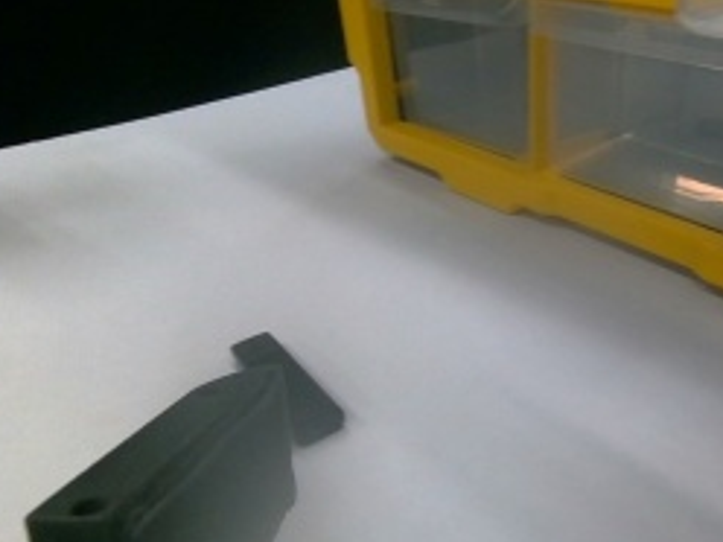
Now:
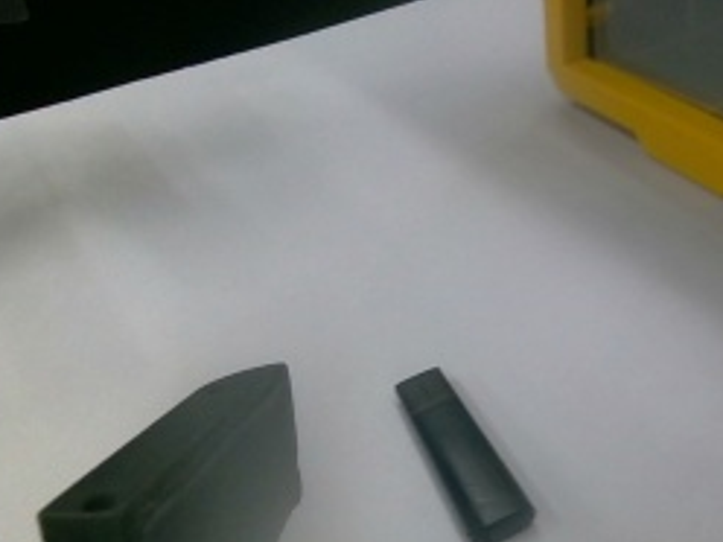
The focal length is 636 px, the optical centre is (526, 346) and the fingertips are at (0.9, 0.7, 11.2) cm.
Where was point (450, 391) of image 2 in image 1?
[278, 346]
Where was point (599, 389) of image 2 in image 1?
[403, 339]
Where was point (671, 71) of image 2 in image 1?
[463, 124]
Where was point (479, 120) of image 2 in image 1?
[311, 172]
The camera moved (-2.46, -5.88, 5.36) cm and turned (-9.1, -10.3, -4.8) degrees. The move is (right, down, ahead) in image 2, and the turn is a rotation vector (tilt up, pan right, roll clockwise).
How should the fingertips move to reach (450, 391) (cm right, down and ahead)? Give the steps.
Match in image 1: (278, 346)
Lens distortion: small
With the camera's turn undone = (278, 346) rotated by (9.1, 10.3, 4.8) degrees = (405, 231)
Parallax in y = 231 - 391 = -160 px
Pixels from centre = 231 - 346 = -115 px
Depth = (focal length * move down - pixels from centre * move ahead) / parallax = (636 * (-5.88) - (-115) * 5.36) / (-160) = (-3739.68 - (-616.4)) / (-160) = -3123.28 / (-160) = 19.5 cm
Right of the camera = (x - centre x) * depth / focal length = (450 - 526) * 19.5 / 636 = -2.3 cm
Down from the camera = (y - centre y) * depth / focal length = (391 - 346) * 19.5 / 636 = 1.4 cm
From the fingertips = (right, down, depth) - fingertips = (-2.3, 1.4, 19.5) - (0.9, 0.7, 11.2) = (-3.2, 0.7, 8.3) cm
Is that point where the fingertips would close? no
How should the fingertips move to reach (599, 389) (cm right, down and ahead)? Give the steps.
Match in image 1: (403, 339)
Lens distortion: small
With the camera's turn undone = (403, 339) rotated by (9.1, 10.3, 4.8) degrees = (523, 232)
Parallax in y = 232 - 389 = -157 px
Pixels from centre = 232 - 346 = -114 px
Depth = (focal length * move down - pixels from centre * move ahead) / parallax = (636 * (-5.88) - (-114) * 5.36) / (-157) = (-3739.68 - (-611.04)) / (-157) = -3128.64 / (-157) = 19.9 cm
Right of the camera = (x - centre x) * depth / focal length = (599 - 526) * 19.9 / 636 = 2.3 cm
Down from the camera = (y - centre y) * depth / focal length = (389 - 346) * 19.9 / 636 = 1.3 cm
From the fingertips = (right, down, depth) - fingertips = (2.3, 1.3, 19.9) - (0.9, 0.7, 11.2) = (1.4, 0.6, 8.7) cm
Is that point where the fingertips would close? no
